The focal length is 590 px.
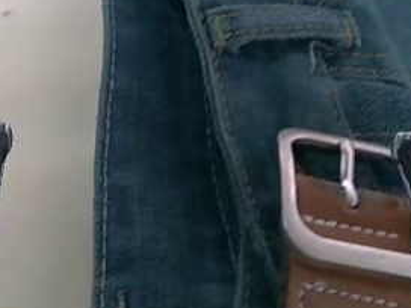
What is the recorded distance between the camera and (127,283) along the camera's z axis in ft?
0.517

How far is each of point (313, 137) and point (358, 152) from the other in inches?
0.53

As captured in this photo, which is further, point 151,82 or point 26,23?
point 26,23

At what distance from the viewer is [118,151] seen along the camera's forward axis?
0.580ft

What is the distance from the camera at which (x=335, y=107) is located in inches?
7.11

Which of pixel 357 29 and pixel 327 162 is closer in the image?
pixel 327 162

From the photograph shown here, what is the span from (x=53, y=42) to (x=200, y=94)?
0.244ft

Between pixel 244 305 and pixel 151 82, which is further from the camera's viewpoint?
pixel 151 82

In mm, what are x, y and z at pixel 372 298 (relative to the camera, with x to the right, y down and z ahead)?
(37, 32, 140)

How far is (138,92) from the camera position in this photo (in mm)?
190

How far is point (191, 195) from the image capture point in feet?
0.560

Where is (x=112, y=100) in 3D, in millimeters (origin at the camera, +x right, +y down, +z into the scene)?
(-30, -17, 185)

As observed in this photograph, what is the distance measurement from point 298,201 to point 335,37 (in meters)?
0.067

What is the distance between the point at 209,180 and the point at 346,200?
0.040m

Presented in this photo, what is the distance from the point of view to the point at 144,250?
0.164 metres

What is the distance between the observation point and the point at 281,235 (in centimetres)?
15.4

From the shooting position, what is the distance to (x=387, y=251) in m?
0.142

